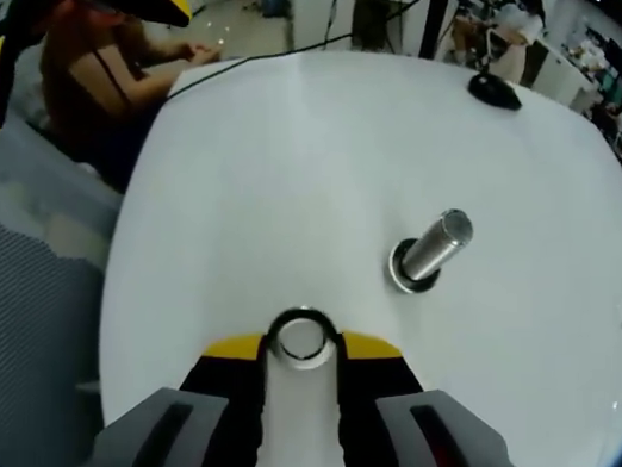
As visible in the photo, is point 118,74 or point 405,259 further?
point 118,74

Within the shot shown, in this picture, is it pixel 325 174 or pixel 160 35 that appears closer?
pixel 325 174

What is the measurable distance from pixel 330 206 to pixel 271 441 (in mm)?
163

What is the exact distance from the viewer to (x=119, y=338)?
0.435 ft

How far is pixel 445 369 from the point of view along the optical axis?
0.129 m

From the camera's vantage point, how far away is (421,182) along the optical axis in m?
0.192

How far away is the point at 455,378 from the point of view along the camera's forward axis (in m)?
0.126

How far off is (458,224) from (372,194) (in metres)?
0.093

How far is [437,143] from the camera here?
0.215 meters

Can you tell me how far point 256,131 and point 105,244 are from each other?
183 millimetres

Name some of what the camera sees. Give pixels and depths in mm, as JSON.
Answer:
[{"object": "washer", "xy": [299, 336], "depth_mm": 132}, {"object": "upright bolt", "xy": [427, 249], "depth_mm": 117}]

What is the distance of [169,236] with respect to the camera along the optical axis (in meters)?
0.170

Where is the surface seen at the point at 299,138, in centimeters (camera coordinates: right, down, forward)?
(-0.9, -8.4, 21.3)

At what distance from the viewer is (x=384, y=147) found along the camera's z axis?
0.209 m

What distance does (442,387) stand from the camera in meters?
0.124

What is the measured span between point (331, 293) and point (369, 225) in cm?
5.5

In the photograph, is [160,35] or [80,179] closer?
[80,179]

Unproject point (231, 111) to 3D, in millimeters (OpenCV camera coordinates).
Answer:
(-82, -128, 234)
